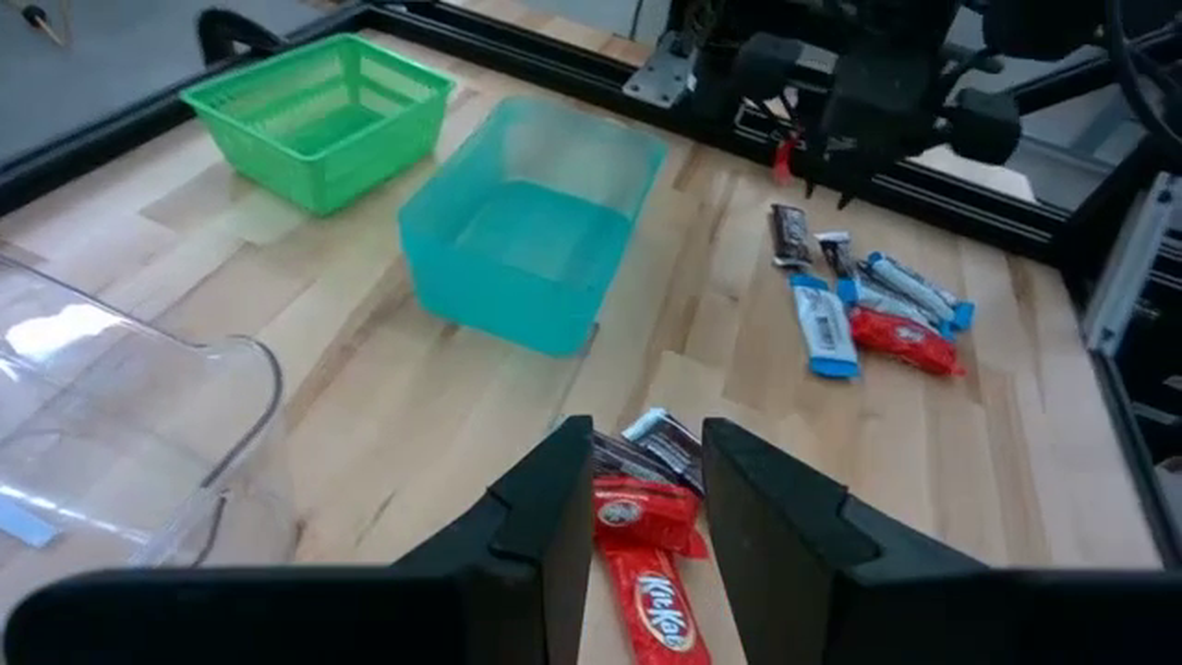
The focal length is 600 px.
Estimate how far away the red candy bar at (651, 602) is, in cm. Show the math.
Actual span ≈ 3.2 cm
Endpoints: (618, 613), (685, 592)
Apparent span = sqrt((685 - 618)^2 + (613 - 592)^2) = 70 px
Depth = focal length * actual span / apparent span = 600 * 3.2 / 70 = 27.4 cm
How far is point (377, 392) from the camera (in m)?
0.328
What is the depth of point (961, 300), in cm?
48.9
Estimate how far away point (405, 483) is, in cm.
29.7
